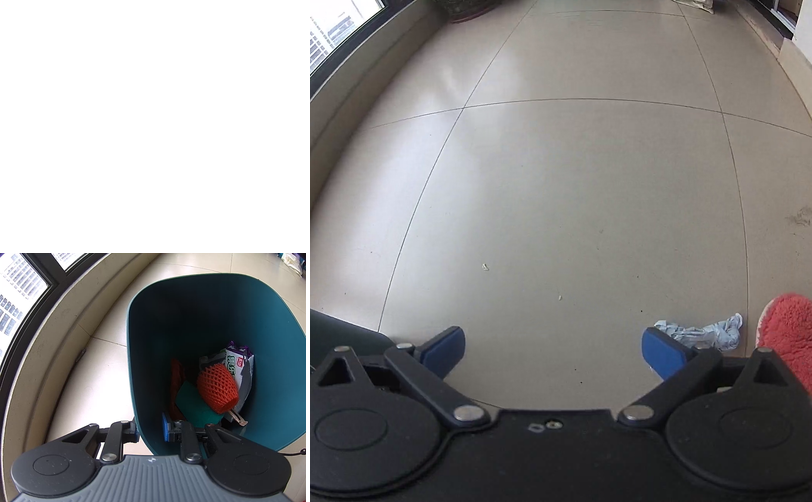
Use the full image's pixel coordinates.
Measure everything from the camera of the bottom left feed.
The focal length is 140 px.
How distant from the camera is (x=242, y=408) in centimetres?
26.7

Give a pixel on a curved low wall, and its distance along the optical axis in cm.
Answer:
(44, 345), 36.6 cm

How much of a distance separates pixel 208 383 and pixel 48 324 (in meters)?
0.498

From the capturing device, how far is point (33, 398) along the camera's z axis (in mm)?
377

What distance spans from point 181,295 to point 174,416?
212 millimetres

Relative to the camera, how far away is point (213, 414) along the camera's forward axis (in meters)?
0.257

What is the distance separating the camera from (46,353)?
15.10 inches

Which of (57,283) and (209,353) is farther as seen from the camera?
(57,283)

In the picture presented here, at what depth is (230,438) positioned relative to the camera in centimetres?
7.4

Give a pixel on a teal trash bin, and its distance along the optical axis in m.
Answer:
(191, 315), 0.198 m

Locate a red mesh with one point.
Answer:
(176, 379)

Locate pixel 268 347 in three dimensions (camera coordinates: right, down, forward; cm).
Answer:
(19.4, -5.5, 17.2)

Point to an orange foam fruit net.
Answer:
(218, 390)

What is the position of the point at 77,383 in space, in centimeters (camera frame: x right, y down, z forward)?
(-26.7, 1.1, 46.5)

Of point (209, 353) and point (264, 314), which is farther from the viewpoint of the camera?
point (209, 353)

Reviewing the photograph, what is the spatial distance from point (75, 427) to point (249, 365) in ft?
1.699

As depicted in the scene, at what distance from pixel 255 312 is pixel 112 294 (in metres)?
0.570

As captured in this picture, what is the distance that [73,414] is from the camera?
43.4cm

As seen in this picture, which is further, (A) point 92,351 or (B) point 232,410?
(A) point 92,351

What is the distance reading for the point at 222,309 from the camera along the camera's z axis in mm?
183

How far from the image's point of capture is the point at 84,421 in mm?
416
